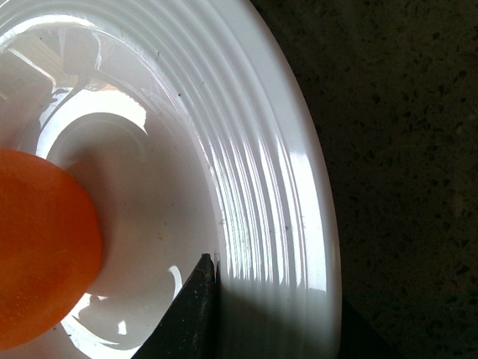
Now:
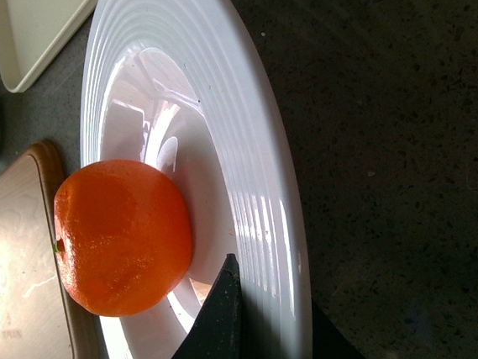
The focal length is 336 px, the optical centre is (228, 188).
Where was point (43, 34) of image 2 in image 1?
out of view
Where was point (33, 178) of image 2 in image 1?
out of view
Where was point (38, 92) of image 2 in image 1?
out of view
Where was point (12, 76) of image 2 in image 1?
out of view
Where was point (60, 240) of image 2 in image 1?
out of view
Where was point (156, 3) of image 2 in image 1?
out of view
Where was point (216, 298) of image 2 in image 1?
on the gripper
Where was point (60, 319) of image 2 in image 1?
out of view
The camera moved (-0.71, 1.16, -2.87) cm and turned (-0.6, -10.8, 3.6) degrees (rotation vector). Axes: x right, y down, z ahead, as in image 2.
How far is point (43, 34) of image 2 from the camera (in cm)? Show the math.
Same point in image 1: out of view, so can't triangulate
Depth ≈ 29.0 cm
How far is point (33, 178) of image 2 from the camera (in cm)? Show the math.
Same point in image 1: out of view, so can't triangulate
Depth ≈ 31.6 cm
